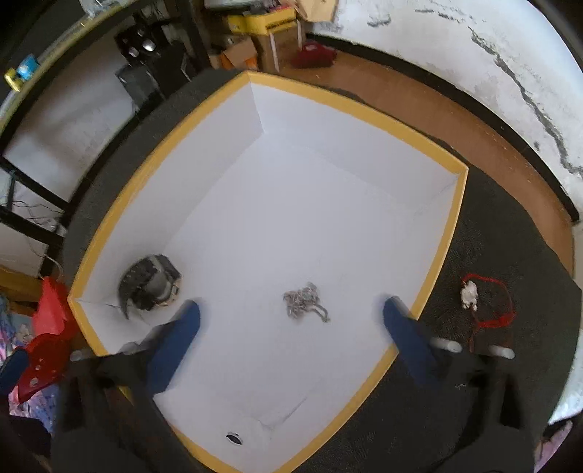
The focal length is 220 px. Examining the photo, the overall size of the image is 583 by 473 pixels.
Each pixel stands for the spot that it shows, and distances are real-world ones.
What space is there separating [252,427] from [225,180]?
0.301m

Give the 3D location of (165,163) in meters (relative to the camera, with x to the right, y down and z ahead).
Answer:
(-0.122, -0.072, 0.181)

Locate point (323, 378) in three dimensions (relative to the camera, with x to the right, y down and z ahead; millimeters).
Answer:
(31, 144, 197)

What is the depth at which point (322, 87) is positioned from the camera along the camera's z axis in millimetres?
335

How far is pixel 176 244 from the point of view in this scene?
9.77 inches

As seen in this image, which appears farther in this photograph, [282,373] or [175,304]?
[175,304]

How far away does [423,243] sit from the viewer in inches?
6.66

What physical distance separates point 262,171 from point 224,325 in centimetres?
18.7

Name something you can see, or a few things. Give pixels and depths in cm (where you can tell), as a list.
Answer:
- red-corded pendant (470, 293): 20.1 cm
- box (452, 218): 13.3 cm
- watch (149, 287)

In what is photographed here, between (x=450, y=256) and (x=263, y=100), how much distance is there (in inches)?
11.50

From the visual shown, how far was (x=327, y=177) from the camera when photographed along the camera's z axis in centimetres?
26.0

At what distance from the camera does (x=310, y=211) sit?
0.820ft

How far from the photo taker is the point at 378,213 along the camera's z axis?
24.2cm

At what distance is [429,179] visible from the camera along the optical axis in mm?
177

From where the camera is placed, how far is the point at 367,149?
0.203 m

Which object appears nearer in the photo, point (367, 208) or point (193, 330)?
point (193, 330)

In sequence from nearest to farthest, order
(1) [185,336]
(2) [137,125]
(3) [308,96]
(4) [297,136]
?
(1) [185,336] → (3) [308,96] → (4) [297,136] → (2) [137,125]

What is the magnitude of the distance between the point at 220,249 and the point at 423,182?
22.6cm
